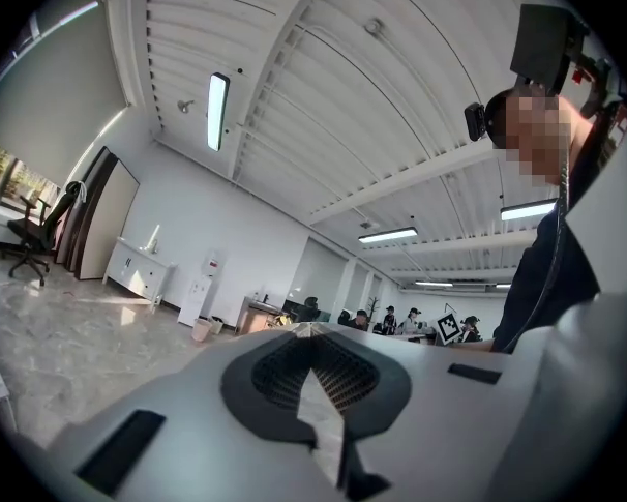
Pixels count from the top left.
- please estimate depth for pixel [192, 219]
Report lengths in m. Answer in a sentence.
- Looking through the camera, pixel [192, 219] is about 2.55 metres away.
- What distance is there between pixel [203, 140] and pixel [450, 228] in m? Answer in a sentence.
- The direct distance between pixel [203, 140] and pixel [450, 228] works out to 4.82 metres.
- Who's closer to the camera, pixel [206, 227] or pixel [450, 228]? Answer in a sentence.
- Of pixel [450, 228] and pixel [206, 227], the one nearer the lens is pixel [450, 228].
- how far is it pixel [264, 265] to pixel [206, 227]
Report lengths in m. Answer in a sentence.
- The estimated distance from pixel [206, 227] to pixel [264, 265] is 1.44 metres.
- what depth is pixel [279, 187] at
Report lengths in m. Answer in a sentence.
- The distance from the camera to pixel [279, 187] comes out to 3.01 metres.
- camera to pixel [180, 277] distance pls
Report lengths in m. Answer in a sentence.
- Pixel [180, 277] is at a depth of 2.35 metres.
